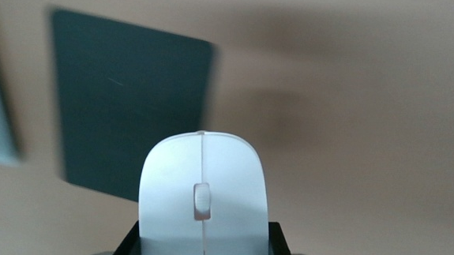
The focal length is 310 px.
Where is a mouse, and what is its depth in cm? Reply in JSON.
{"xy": [204, 205], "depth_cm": 13.9}
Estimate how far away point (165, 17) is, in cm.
26.8
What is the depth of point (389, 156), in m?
0.30
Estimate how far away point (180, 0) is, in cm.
26.0
